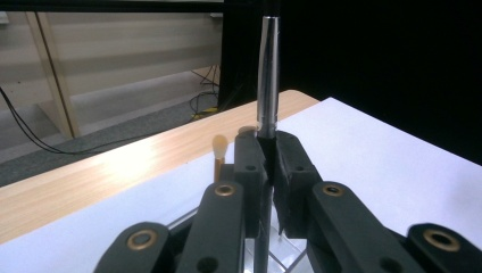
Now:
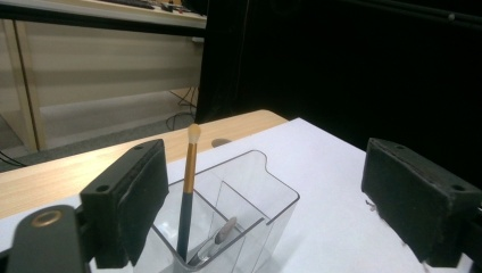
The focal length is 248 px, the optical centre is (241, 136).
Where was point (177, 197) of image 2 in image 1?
hidden
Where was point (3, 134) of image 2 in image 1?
[42, 123]
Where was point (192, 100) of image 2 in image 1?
[214, 79]
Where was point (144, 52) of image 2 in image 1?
[163, 33]
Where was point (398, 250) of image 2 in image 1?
hidden
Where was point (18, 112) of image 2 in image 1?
[52, 101]
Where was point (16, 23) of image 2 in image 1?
[38, 14]
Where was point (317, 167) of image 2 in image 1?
[355, 155]
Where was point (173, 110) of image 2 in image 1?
[196, 90]
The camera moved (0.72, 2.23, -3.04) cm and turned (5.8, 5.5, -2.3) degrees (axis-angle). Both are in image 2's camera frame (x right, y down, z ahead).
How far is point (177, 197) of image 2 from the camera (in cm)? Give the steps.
Same point in image 1: hidden, so can't triangulate
Estimated depth ≈ 17.9 cm
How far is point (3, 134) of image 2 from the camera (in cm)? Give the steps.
Same point in image 1: (42, 123)
Lens distortion: small
Corrected for the turn = (42, 123) rotated by (-5.8, -5.5, 2.3) degrees = (0, 139)
Disparity in y = 139 − 134 = 5 px, too small to triangulate
Estimated depth ≈ 124.1 cm
